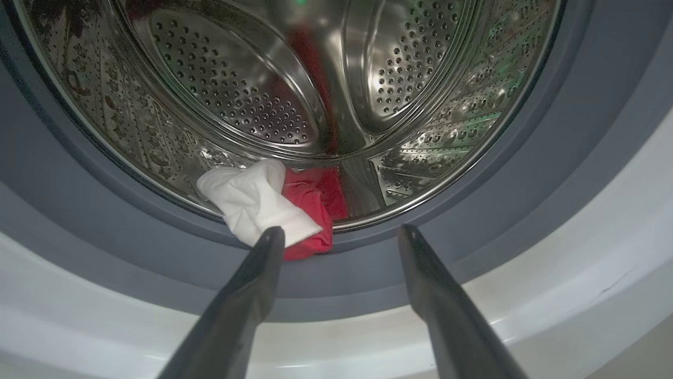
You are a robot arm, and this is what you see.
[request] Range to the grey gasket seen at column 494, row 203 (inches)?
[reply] 7.3in
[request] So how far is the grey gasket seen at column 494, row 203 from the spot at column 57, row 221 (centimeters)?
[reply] 24.6cm
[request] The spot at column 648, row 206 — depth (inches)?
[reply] 6.0in
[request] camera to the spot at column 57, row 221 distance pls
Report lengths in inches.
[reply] 5.5in
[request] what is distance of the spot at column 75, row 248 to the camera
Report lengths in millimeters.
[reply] 144mm
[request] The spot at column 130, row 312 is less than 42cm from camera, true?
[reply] yes
